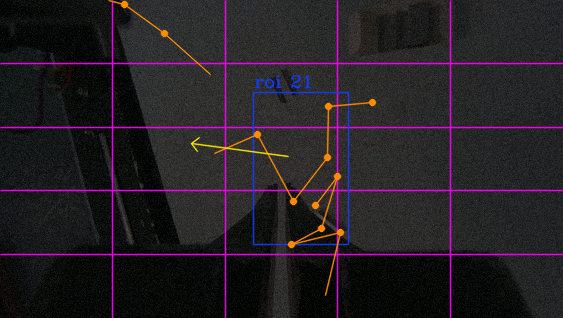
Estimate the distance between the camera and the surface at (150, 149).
Approx. 35.7 centimeters.
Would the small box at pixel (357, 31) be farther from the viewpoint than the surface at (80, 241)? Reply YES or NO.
NO.
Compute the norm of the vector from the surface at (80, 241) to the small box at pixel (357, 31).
Approx. 46.6 centimeters.
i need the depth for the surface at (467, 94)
Approx. 18.6 centimeters.
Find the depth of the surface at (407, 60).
Approx. 20.2 centimeters.
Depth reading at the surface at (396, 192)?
Approx. 21.1 centimeters.
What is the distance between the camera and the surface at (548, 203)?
Approx. 17.1 centimeters.
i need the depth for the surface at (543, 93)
Approx. 16.8 centimeters.
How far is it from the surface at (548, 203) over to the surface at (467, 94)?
Approx. 8.1 centimeters.
